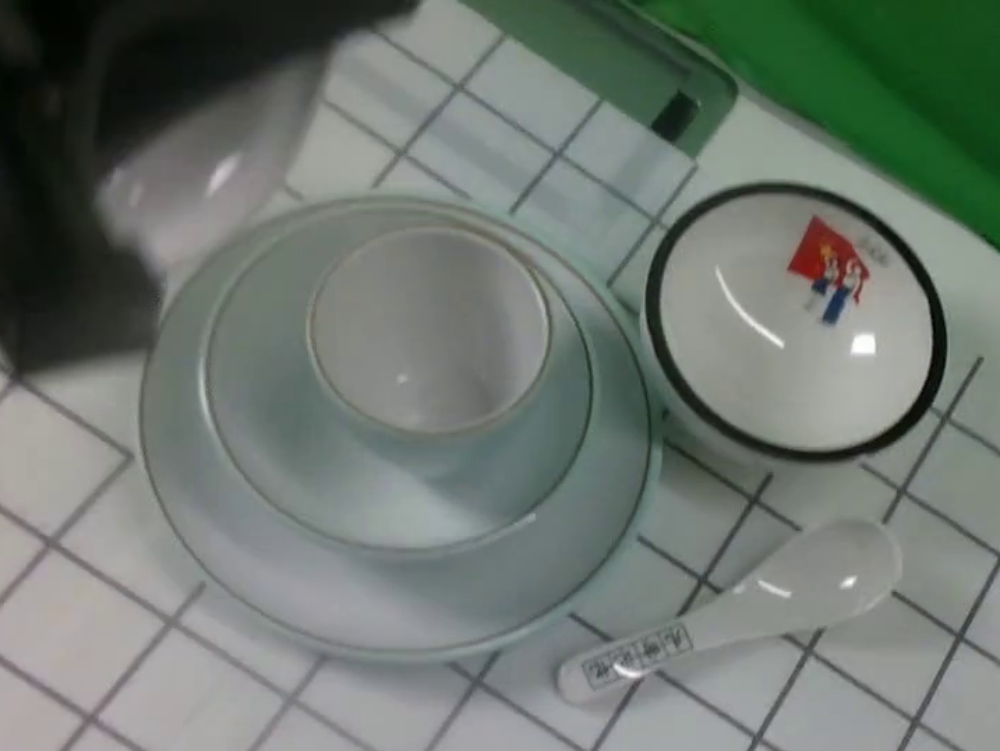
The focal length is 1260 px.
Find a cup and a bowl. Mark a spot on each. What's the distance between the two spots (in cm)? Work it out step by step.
Cup: at (427, 323), depth ~ 39.2 cm
Bowl: at (792, 316), depth ~ 49.0 cm
Gap in the image plane ~ 12.5 cm
Depth gap = 49.0 - 39.2 = 9.8 cm
Distance = sqrt(gap in the image plane**2 + depth gap**2) = sqrt(12.5**2 + 9.8**2) = 15.9 cm
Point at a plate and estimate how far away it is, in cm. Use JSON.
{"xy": [371, 609], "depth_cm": 42.9}
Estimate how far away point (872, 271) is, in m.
0.488
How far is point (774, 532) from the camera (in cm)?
48.5
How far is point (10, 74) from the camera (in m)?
0.177
